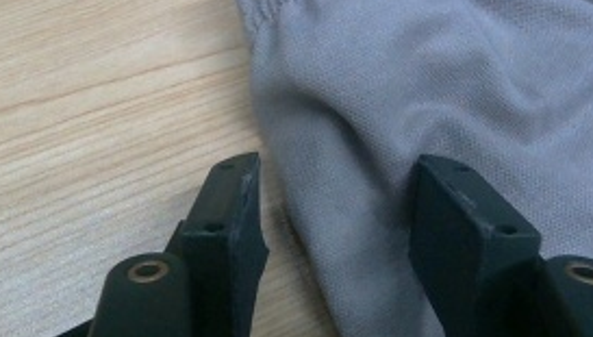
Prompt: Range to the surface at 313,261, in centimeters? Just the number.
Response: 9.4

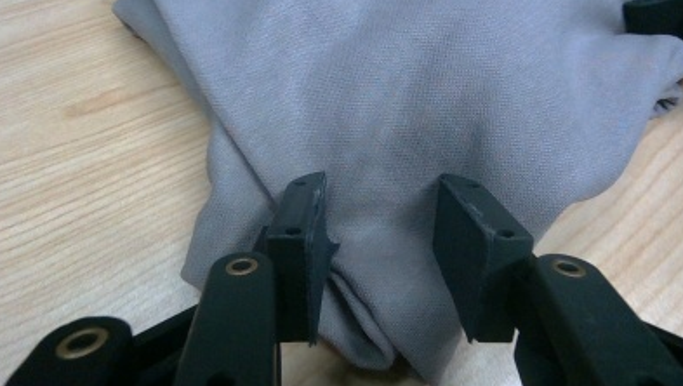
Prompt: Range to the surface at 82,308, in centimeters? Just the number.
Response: 10.2

